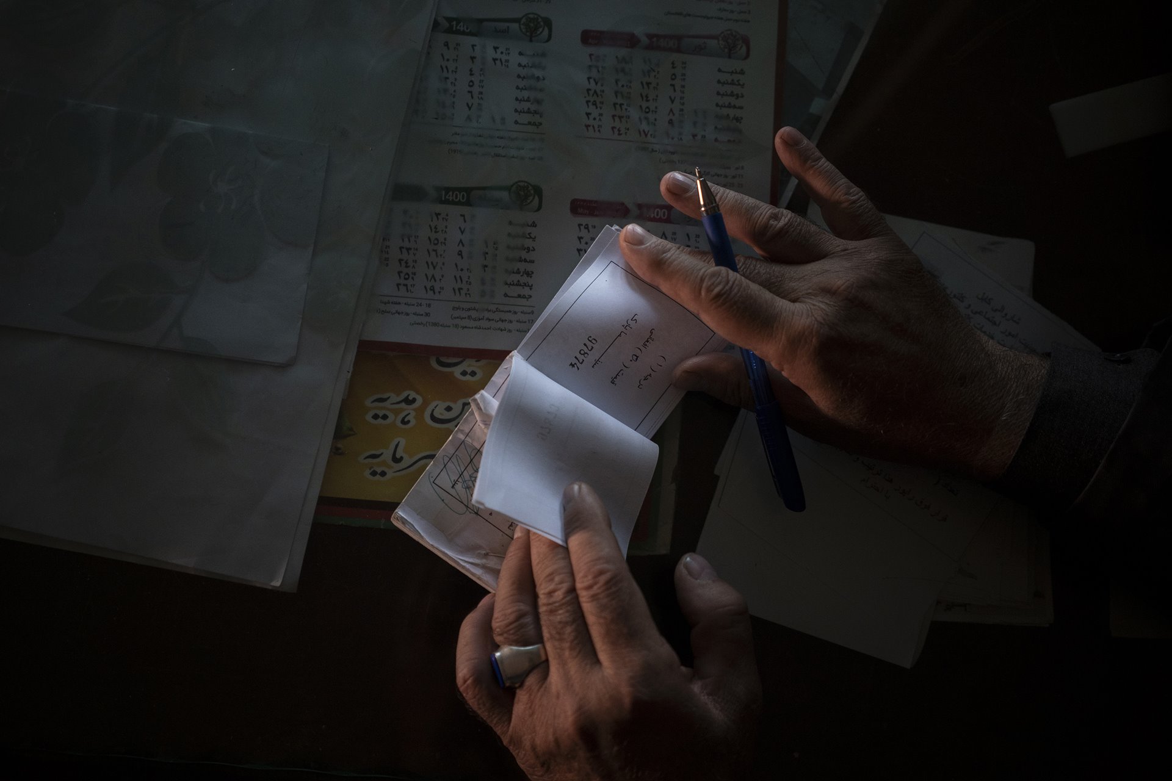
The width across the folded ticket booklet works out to 7 centimeters.
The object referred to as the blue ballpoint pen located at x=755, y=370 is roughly 14 centimeters long.
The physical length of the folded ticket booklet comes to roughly 13 centimeters.
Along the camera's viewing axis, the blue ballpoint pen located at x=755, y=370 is 31 centimeters out.
